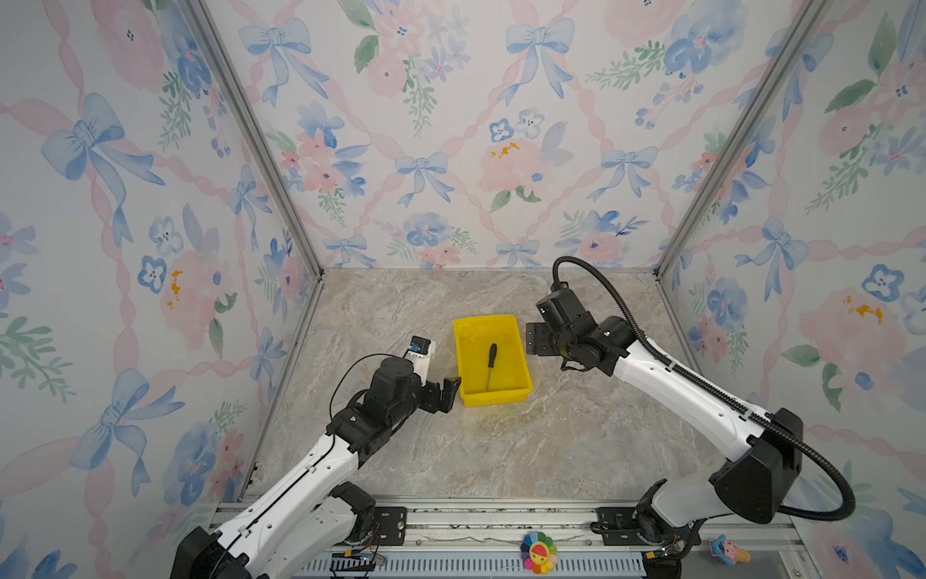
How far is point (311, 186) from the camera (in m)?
1.015
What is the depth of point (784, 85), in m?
0.777
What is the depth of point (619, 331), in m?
0.546
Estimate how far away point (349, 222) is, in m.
1.118
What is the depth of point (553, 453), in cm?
85.7
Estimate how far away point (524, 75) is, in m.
0.815
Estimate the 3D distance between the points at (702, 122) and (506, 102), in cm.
48.1
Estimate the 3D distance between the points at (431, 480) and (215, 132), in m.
0.902
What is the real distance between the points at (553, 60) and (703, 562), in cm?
110.1
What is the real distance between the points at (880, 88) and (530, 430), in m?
0.901
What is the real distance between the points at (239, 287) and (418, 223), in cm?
51.6
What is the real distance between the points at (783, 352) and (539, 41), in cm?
84.7
